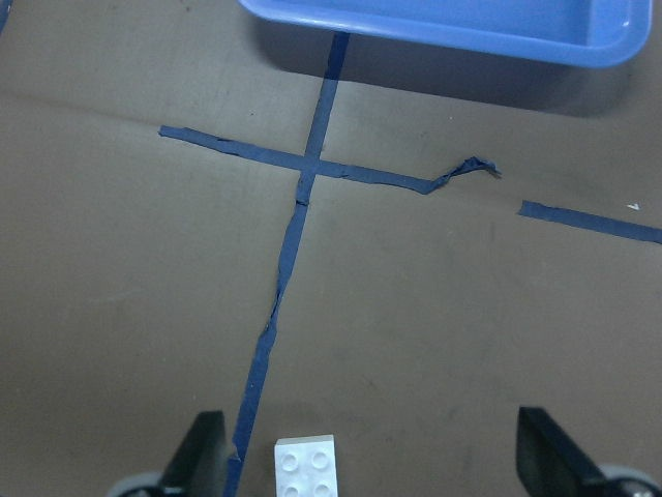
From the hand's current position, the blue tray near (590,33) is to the right.
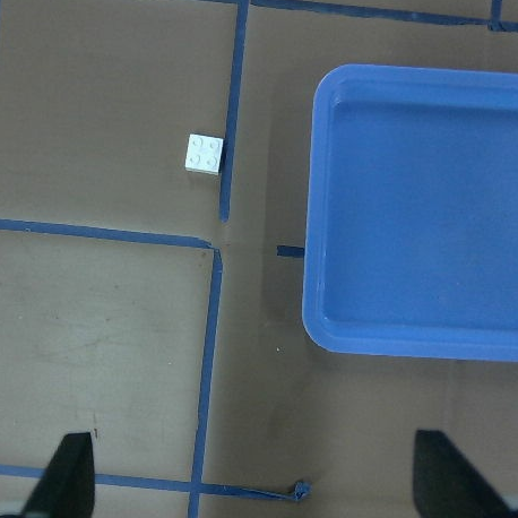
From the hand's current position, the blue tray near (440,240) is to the right.
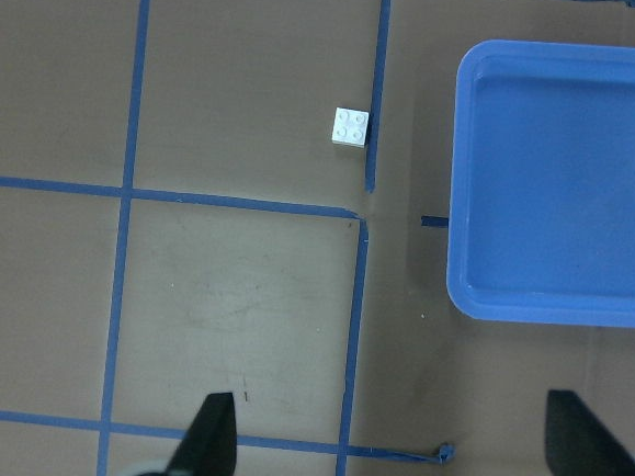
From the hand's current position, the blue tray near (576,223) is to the right.
